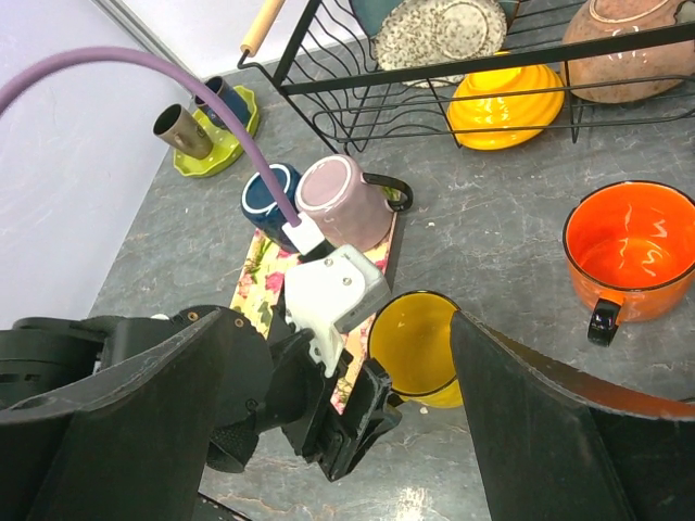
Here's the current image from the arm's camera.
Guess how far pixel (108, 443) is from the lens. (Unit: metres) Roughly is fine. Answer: Relative to the camera, pixel (108, 443) sits at a depth of 0.07m.
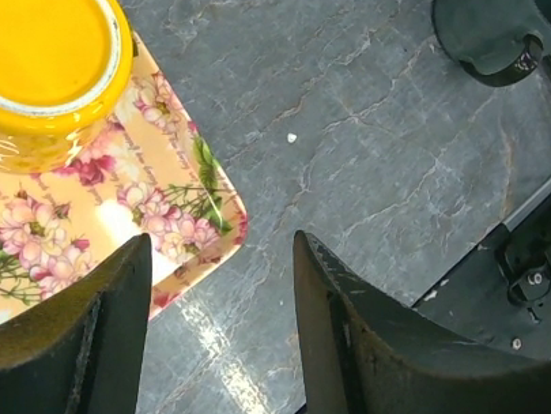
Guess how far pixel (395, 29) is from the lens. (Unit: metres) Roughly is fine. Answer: Relative to the camera, pixel (395, 29) sits at a depth of 0.42m.
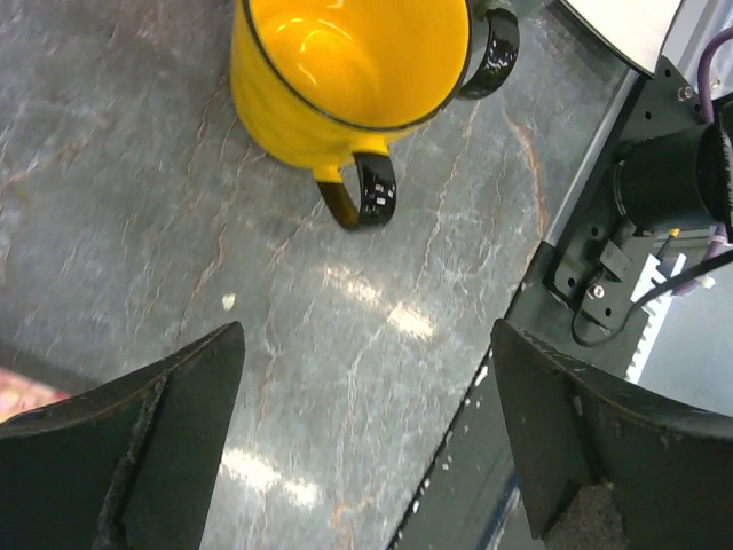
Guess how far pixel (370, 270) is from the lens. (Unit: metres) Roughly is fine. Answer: Relative to the camera, pixel (370, 270) sits at a depth of 0.25m.
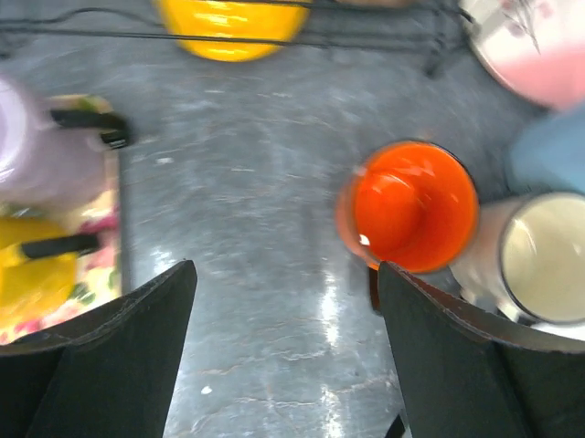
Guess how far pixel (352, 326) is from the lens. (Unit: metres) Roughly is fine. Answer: Relative to the camera, pixel (352, 326) sits at a depth of 0.31m.
